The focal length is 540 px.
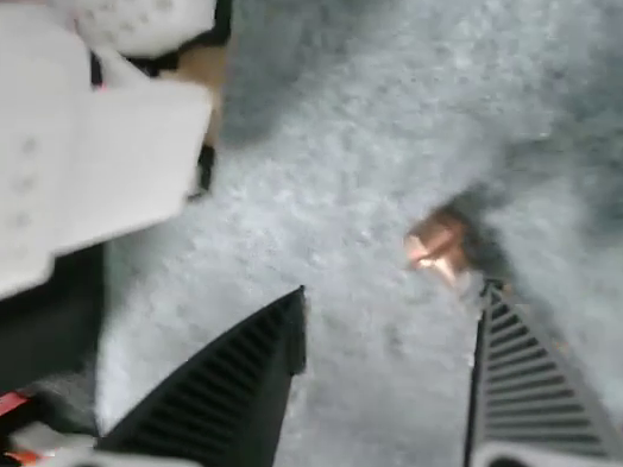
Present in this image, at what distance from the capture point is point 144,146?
0.458ft

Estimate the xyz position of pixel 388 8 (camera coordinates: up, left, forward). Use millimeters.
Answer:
(63, -22, 150)

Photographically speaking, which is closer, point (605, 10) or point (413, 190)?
point (605, 10)

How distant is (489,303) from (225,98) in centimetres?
11.1

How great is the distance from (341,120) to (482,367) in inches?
3.62

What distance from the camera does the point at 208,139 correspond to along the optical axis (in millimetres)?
183

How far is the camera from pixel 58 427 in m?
0.268

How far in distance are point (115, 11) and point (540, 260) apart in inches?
5.84

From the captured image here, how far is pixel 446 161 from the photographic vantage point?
0.153m

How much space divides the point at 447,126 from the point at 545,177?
0.097ft

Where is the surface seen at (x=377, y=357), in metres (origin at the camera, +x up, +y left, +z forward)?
(-0.041, -0.022, 0.178)

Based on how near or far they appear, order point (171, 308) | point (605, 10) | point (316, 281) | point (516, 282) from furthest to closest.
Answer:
point (171, 308), point (316, 281), point (516, 282), point (605, 10)

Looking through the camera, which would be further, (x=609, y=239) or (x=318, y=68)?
(x=318, y=68)

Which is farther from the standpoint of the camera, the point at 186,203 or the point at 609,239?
the point at 186,203

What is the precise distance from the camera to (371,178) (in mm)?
164

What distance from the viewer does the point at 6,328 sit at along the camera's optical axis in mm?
202

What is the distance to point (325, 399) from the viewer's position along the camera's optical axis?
7.49 inches

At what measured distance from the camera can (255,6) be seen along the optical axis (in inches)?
6.59

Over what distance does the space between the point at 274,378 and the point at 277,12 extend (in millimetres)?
112

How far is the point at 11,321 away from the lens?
0.204 m

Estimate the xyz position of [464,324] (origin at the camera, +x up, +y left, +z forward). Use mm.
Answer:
(-28, -46, 162)

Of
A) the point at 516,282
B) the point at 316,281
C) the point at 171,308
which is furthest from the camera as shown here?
the point at 171,308

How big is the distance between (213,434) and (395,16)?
0.118 meters
